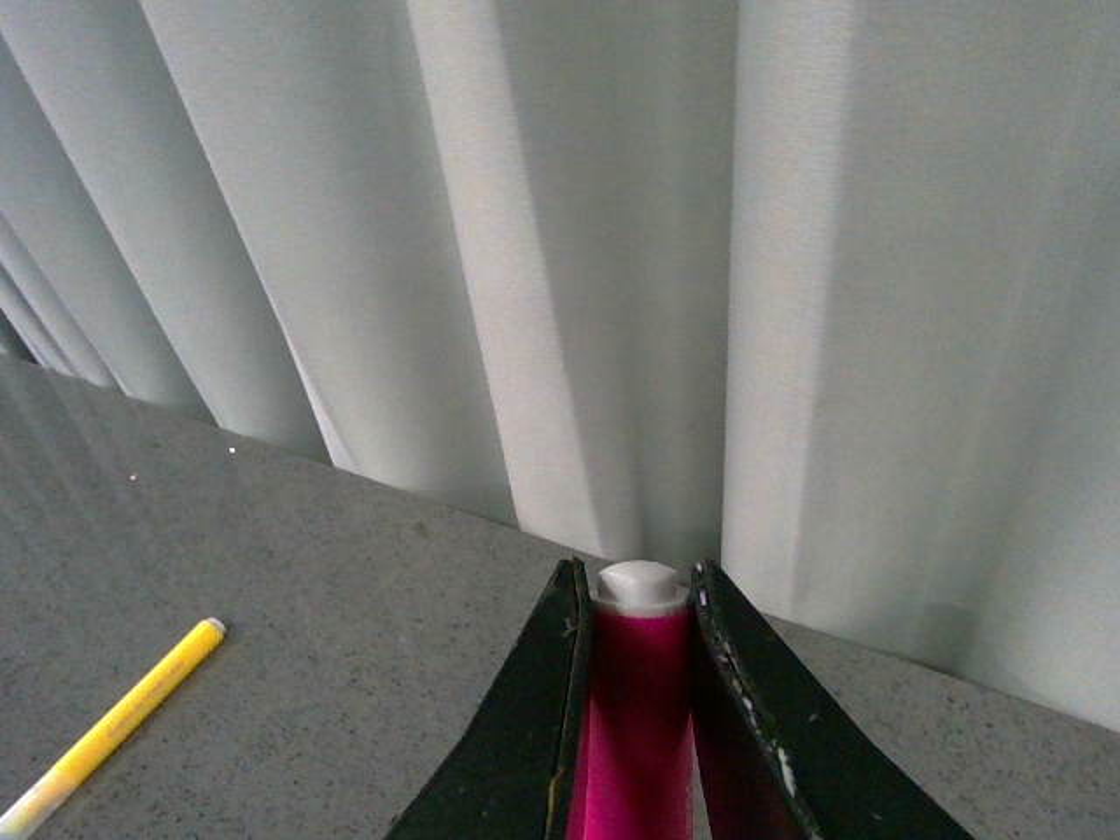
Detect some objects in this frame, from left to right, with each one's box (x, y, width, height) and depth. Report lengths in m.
1. yellow marker: [0, 618, 226, 222]; 0.341 m
2. white curtain: [0, 0, 1120, 728]; 0.253 m

